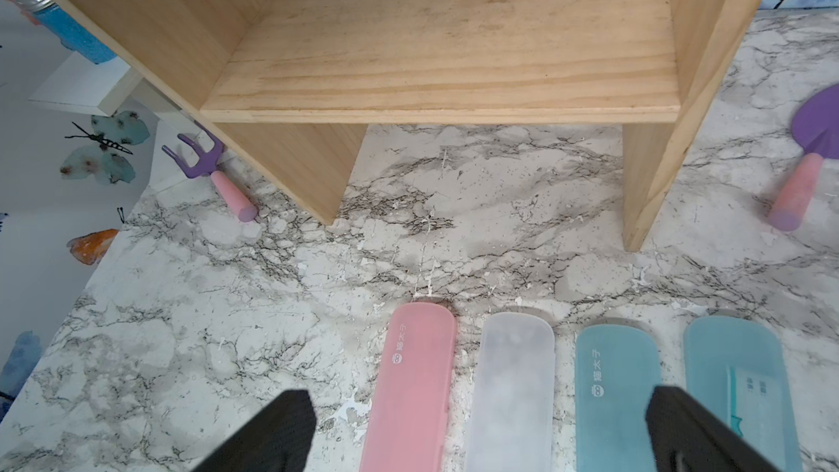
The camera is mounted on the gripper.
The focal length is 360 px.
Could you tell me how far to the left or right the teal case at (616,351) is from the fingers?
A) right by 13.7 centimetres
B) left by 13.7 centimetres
A) right by 13.7 centimetres
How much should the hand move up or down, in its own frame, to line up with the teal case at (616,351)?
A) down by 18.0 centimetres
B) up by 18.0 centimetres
A) down by 18.0 centimetres
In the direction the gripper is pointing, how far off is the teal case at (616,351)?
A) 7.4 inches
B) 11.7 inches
A) 7.4 inches
